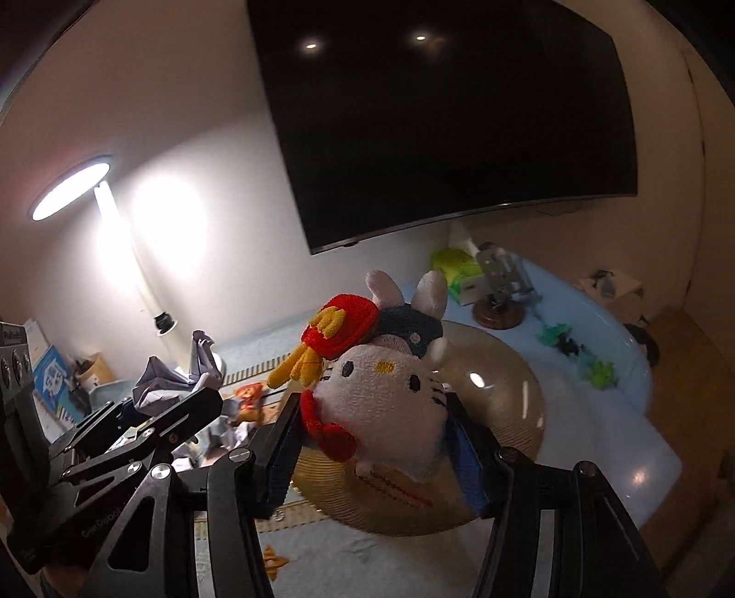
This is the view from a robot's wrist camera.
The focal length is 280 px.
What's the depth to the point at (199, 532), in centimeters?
It's roughly 23.0 centimeters from the lens.

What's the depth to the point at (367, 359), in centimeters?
It's roughly 10.7 centimeters from the lens.

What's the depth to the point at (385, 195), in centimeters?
It's roughly 38.1 centimeters from the lens.

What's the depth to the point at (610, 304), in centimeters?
It's roughly 63.0 centimeters from the lens.

